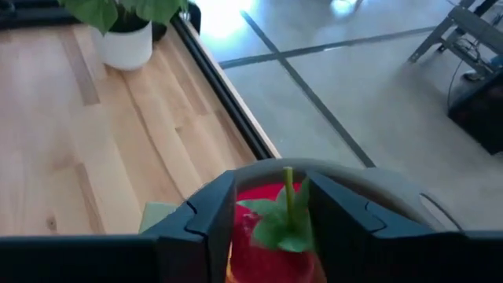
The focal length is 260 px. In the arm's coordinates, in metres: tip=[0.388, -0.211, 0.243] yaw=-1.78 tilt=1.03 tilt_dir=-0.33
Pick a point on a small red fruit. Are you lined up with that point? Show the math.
Small red fruit: at (250, 230)
Going straight down, the gripper lands at: (216, 280)
Offset right in the picture ≈ -0.010 m, after correcting for the viewing angle (in raw pixels, the point is right of the landing spot)
Offset up in the picture ≈ -0.021 m, after correcting for the viewing angle (in raw pixels, the point is above the landing spot)
Picture right, in the arm's axes = (cos(yaw), sin(yaw)) = (cos(-1.78), sin(-1.78)) = (-0.208, -0.978)
Picture up, in the arm's axes = (-sin(yaw), cos(yaw)) = (0.978, -0.208)
Move = offset right × picture right + offset up × picture up = -0.010 × (-0.208, -0.978) + (-0.021) × (0.978, -0.208) = (-0.018, 0.014) m
New position = tip + move = (0.388, -0.211) + (-0.018, 0.014) = (0.370, -0.197) m
Distance to move = √((-0.018)² + 0.014²) = 0.023 m
Lined up (within 0.02 m)? 0.023 ≥ 0.02, so no
